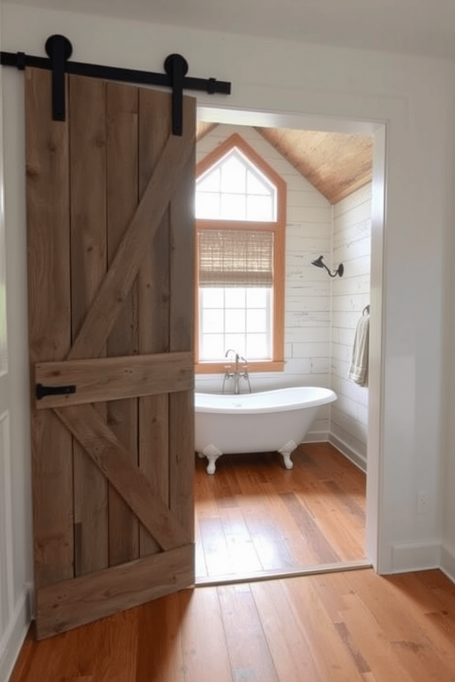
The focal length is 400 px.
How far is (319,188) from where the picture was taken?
397cm

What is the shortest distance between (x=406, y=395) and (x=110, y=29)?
2175mm

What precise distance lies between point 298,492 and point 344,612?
123 cm

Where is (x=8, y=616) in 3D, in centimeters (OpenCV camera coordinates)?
(-82, 104, 150)

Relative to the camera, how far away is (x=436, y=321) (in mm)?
2051

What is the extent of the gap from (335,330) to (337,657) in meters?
2.89

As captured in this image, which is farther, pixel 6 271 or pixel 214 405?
pixel 214 405

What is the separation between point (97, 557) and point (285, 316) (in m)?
2.85

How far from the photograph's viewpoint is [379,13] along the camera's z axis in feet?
5.49

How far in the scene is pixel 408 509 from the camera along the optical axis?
207 cm

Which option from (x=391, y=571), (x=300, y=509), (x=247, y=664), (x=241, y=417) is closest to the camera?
(x=247, y=664)

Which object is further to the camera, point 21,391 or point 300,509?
point 300,509

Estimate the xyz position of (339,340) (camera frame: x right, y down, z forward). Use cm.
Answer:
(110, -1, 394)

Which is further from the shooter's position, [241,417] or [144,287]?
[241,417]

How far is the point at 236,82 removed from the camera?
1.83 metres

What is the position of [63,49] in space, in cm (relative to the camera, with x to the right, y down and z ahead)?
(-67, -119, 162)

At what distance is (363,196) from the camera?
134 inches

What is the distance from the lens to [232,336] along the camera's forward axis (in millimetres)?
4102

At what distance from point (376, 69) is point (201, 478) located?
9.60ft

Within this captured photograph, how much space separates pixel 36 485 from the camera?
166 centimetres

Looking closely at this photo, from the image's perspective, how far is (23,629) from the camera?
1.62 meters

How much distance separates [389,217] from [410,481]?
136 centimetres

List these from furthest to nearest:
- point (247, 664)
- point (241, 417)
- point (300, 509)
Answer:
1. point (241, 417)
2. point (300, 509)
3. point (247, 664)
